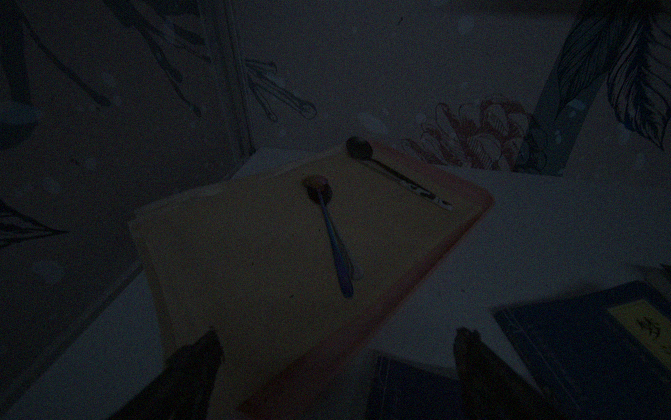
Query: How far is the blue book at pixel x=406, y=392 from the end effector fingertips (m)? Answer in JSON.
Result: {"value_m": 0.114}
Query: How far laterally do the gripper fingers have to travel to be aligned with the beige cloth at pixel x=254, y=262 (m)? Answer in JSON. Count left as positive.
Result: {"left_m": 0.086}
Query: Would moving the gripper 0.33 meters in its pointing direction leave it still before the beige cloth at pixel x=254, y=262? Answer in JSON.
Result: {"value": false}
